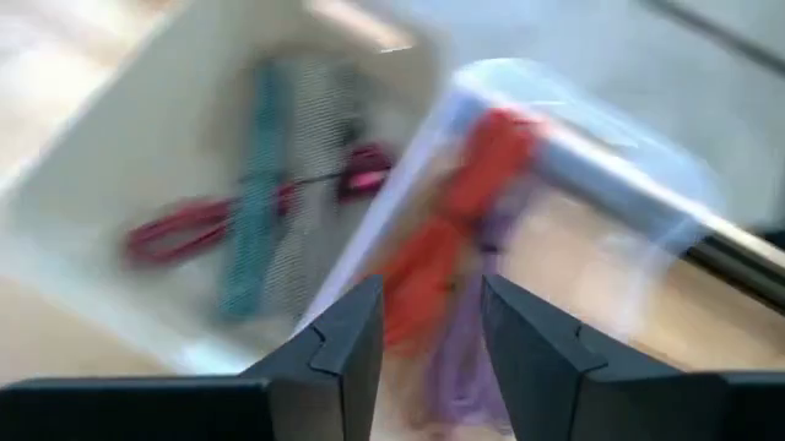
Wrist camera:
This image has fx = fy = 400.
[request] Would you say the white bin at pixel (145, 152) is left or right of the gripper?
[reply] Left.
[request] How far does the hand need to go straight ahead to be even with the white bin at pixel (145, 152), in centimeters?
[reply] 11.9 centimeters.
